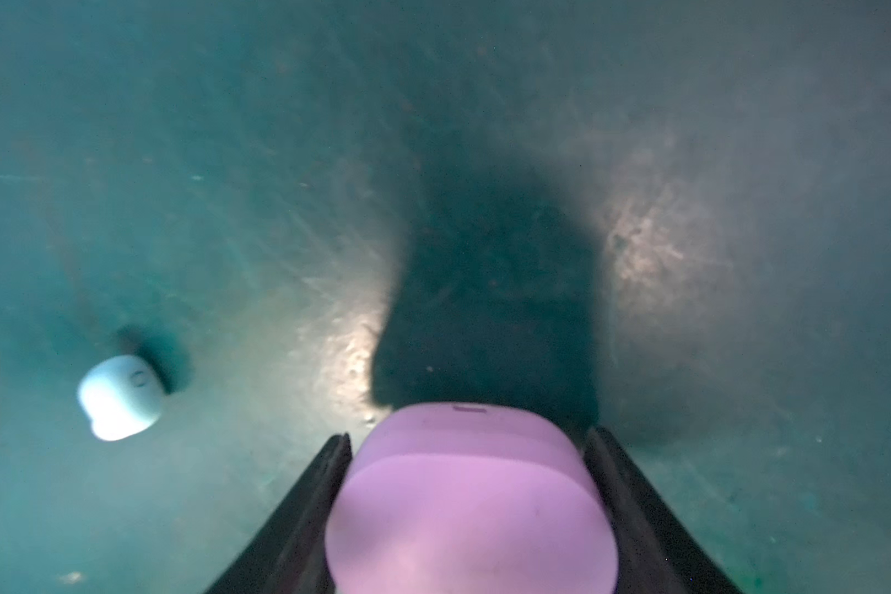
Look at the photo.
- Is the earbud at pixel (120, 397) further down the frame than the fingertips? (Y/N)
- N.
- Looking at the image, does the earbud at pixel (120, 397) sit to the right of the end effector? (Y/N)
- N
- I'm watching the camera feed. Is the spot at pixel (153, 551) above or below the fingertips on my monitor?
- In the image, the spot at pixel (153, 551) is below the fingertips.
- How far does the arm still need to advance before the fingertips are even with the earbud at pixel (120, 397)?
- It's 12 millimetres.
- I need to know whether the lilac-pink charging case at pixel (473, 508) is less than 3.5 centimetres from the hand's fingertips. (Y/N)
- Y
